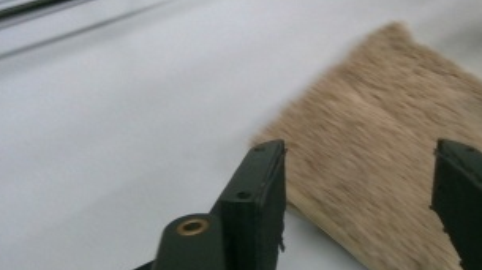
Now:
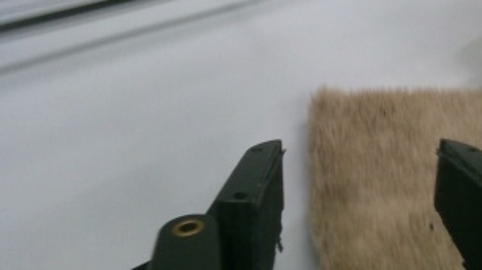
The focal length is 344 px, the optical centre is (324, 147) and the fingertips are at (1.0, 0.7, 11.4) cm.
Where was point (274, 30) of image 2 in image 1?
[153, 46]
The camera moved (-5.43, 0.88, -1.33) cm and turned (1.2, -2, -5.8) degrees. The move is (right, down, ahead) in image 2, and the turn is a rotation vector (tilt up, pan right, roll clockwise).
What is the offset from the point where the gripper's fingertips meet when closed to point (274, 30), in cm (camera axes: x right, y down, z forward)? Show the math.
Same point in image 1: (153, 46)
Lens distortion: small
Without the rotation = (153, 46) rotated by (-1.2, 2, 5.8) degrees = (179, 40)
Shift in x = 179 - 274 = -95 px
Pixels from centre = 179 - 324 = -145 px
Depth = (focal length × move right - pixels from centre × move ahead) / shift = (344 × (-5.43) - (-145) × (-1.33)) / (-95) = (-1867.92 - 192.85) / (-95) = -2060.77 / (-95) = 21.7 cm
Right of the camera = (x - centre x) × depth / focal length = (274 - 324) × 21.7 / 344 = -3.2 cm
Down from the camera = (y - centre y) × depth / focal length = (30 - 147) × 21.7 / 344 = -7.4 cm
From the fingertips = (right, down, depth) - fingertips = (-3.2, -7.4, 21.7) - (1.0, 0.7, 11.4) = (-4.2, -8.1, 10.3) cm
If I closed now, would that point be between the fingertips? no
